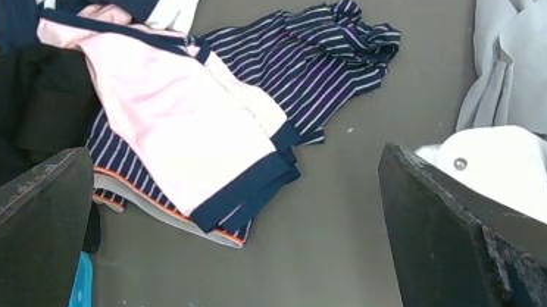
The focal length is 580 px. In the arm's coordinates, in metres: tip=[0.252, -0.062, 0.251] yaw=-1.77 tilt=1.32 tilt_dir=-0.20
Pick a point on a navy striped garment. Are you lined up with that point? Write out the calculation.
Navy striped garment: pixel (315, 58)
Where the gripper would land, going straight down: (243, 278)
Gap right in the image: about 0.052 m
Gap up in the image: about 0.143 m
Image right, in the arm's axes = (cos(yaw), sin(yaw)) = (cos(-1.77), sin(-1.77)) = (-0.198, -0.980)
Image up, in the arm's axes = (-sin(yaw), cos(yaw)) = (0.980, -0.198)
Move = gap right * image right + gap up * image up = 0.052 * (-0.198, -0.980) + 0.143 * (0.980, -0.198) = (0.130, -0.079) m
Goal = tip + move = (0.252, -0.062) + (0.130, -0.079) = (0.382, -0.141) m
Length of the move = sqrt(0.130^2 + (-0.079)^2) = 0.152 m
Lined up (within 0.02 m)? 0.152 >= 0.02, so no
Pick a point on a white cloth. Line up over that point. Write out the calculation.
White cloth: pixel (524, 21)
Where the gripper would land, going straight down: (243, 278)
Gap right in the image: about 0.201 m
Gap up in the image: about 0.170 m
Image right, in the arm's axes = (cos(yaw), sin(yaw)) = (cos(-1.77), sin(-1.77)) = (-0.198, -0.980)
Image up, in the arm's axes = (-sin(yaw), cos(yaw)) = (0.980, -0.198)
Move = gap right * image right + gap up * image up = 0.201 * (-0.198, -0.980) + 0.170 * (0.980, -0.198) = (0.127, -0.231) m
Goal = tip + move = (0.252, -0.062) + (0.127, -0.231) = (0.379, -0.293) m
Length of the move = sqrt(0.127^2 + (-0.231)^2) = 0.264 m
Lined up to begin with (within 0.02 m)? 0.264 >= 0.02, so no
